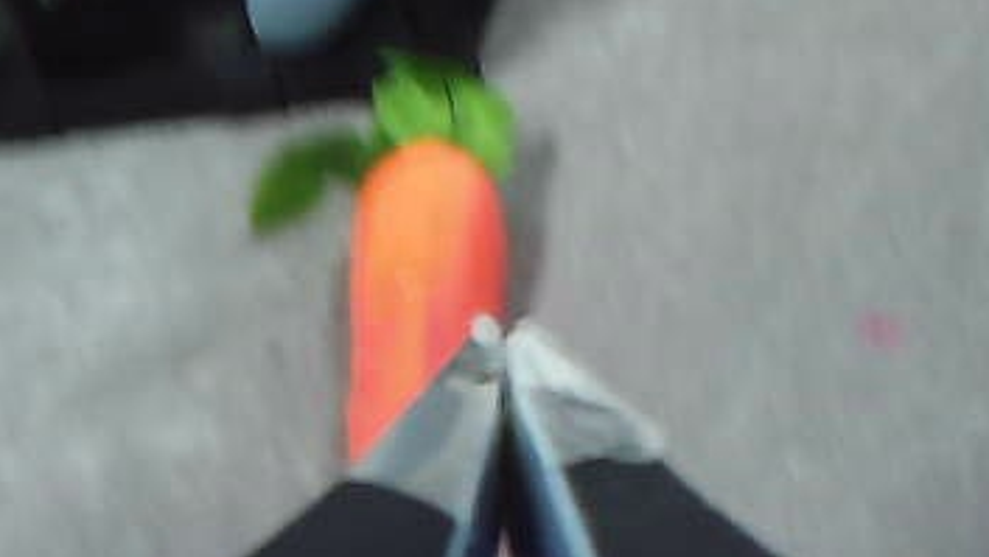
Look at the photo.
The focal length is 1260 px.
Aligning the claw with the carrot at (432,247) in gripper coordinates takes 1.8 centimetres left and 7.3 centimetres down.
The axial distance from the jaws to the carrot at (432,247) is 16.9 centimetres.
